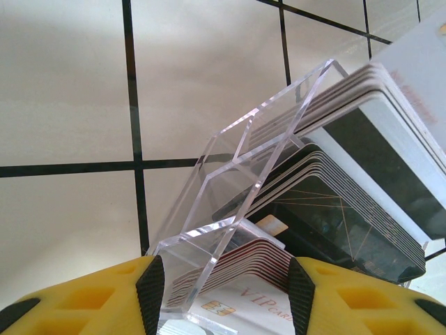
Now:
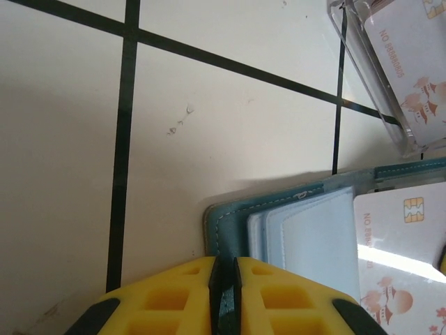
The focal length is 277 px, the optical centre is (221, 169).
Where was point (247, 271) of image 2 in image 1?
on the gripper
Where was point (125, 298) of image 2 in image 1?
on the gripper
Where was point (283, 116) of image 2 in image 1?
out of view
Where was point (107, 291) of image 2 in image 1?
on the gripper
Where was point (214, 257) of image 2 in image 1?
on the gripper
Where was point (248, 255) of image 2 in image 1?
on the gripper
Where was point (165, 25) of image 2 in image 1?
out of view
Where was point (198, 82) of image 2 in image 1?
out of view
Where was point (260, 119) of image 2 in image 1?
out of view
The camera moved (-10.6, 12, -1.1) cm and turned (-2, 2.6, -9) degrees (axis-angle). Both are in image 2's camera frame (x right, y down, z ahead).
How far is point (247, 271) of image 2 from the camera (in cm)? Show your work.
In image 1: it moves with the camera, so can't triangulate
Depth: about 7.7 cm
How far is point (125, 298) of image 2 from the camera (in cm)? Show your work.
In image 1: it moves with the camera, so can't triangulate
Depth: about 6.4 cm
